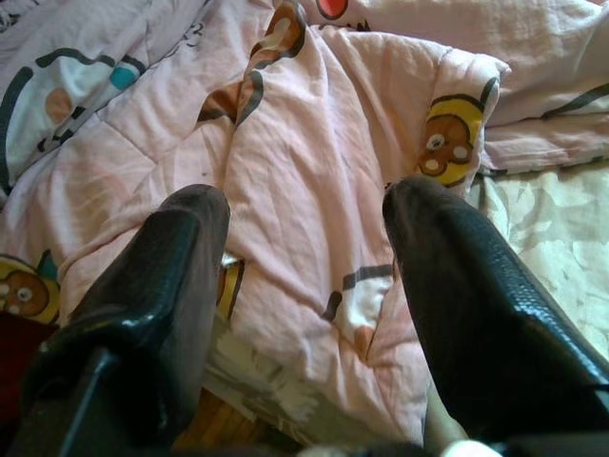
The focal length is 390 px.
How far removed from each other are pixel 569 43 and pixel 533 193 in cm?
12.9

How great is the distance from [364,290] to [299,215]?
75 mm

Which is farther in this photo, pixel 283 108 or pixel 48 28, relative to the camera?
pixel 48 28

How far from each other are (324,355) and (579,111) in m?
0.32

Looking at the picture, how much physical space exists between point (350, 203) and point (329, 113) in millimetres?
79

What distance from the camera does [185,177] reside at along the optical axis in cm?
31.5

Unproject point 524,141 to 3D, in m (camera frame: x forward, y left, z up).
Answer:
(0.348, -0.207, 0.075)

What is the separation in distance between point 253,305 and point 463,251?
0.735ft

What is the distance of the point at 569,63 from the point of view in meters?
0.33

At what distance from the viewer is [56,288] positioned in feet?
1.26

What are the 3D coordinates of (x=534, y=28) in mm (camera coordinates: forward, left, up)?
(323, -201, 167)

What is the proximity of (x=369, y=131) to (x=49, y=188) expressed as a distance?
308mm

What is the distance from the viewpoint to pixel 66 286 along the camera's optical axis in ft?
0.97

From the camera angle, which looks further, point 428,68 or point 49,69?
point 49,69

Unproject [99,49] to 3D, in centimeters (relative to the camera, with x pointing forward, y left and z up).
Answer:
(40.9, 21.5, 18.7)

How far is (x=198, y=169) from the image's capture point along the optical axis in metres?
0.32

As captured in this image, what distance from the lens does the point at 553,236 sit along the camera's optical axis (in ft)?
1.06

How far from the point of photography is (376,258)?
295mm

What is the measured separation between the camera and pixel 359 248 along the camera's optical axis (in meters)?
0.29

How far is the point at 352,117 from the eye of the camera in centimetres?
31.8

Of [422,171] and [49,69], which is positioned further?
[49,69]
